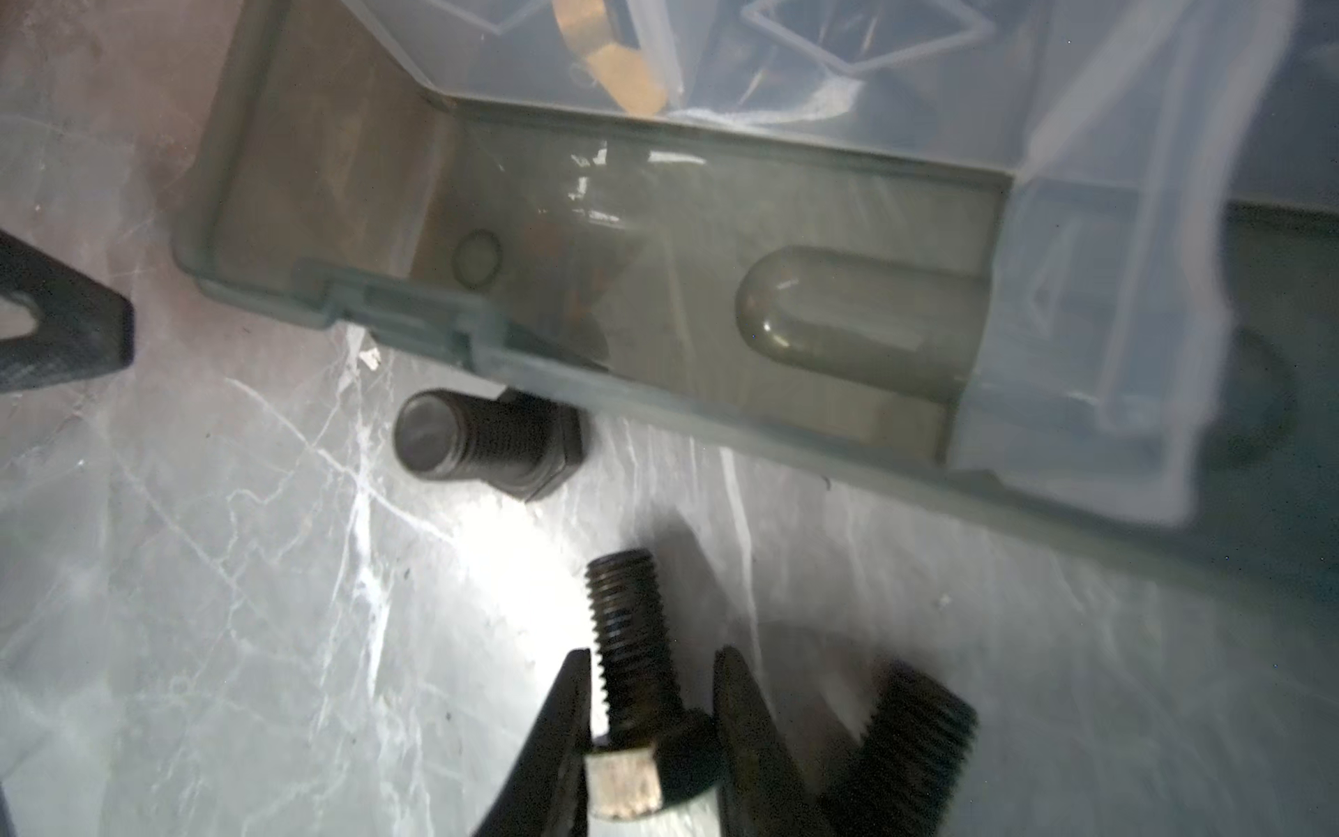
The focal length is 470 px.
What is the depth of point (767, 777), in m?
0.061
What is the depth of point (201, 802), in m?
0.136
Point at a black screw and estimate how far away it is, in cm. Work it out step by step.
Position in the image: (644, 699)
Endpoints: (599, 651), (668, 641)
Span in the image = √((668 - 599)² + (651 - 641)²) = 70 px
Physical span ≈ 1.3 cm
Distance = focal length × physical span / span in the image = 470 × 1.3 / 70 = 8.7 cm
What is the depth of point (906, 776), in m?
0.080
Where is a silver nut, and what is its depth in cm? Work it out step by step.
Position in the image: (644, 777)
Endpoints: (587, 789), (719, 747)
Span in the image = √((719 - 587)² + (789 - 747)²) = 139 px
Physical span ≈ 2.0 cm
Distance = focal length × physical span / span in the image = 470 × 2.0 / 139 = 6.8 cm
